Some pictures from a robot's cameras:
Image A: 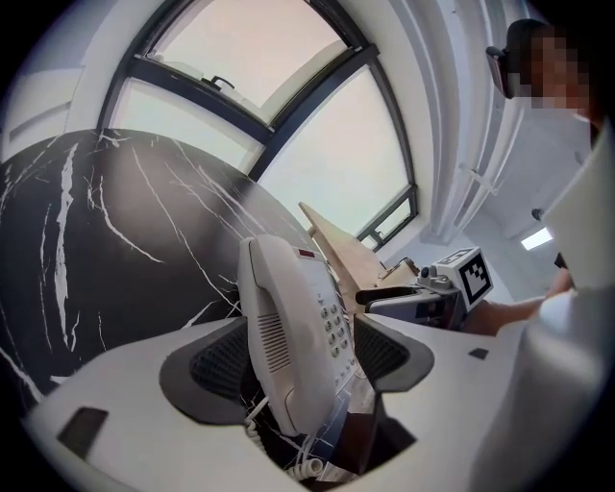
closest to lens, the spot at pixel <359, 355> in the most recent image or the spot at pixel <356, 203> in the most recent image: The spot at pixel <359, 355> in the most recent image
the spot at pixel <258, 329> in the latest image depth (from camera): 113 mm
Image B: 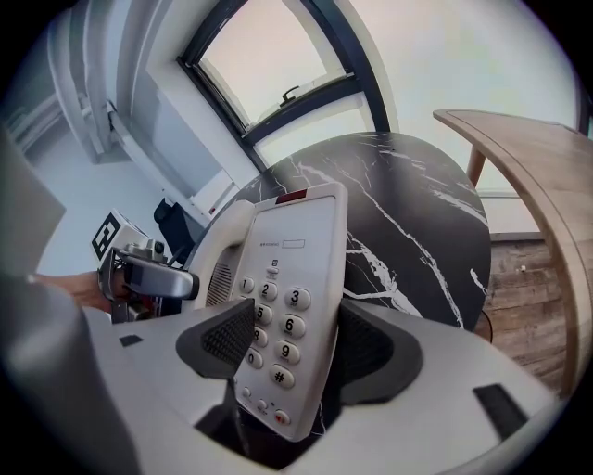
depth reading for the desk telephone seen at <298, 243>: 103 mm
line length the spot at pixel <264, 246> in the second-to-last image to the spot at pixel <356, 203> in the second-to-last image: 1539 mm
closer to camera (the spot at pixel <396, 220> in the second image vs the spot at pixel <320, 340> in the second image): The spot at pixel <320, 340> in the second image
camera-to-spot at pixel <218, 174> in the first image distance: 370 mm
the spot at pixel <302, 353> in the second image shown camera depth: 73 mm
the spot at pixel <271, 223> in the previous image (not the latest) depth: 386 mm
